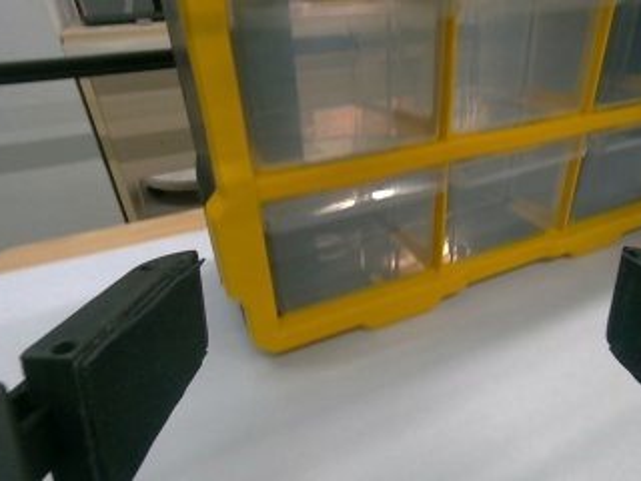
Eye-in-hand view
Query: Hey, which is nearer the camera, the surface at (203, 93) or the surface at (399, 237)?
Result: surface at (203, 93)
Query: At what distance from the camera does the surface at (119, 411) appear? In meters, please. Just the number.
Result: 0.069
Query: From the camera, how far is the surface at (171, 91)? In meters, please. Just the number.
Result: 1.341
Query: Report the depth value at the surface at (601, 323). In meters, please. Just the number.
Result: 0.280
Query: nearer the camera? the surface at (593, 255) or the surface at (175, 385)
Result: surface at (175, 385)
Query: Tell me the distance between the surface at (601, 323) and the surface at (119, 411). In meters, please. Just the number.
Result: 0.309
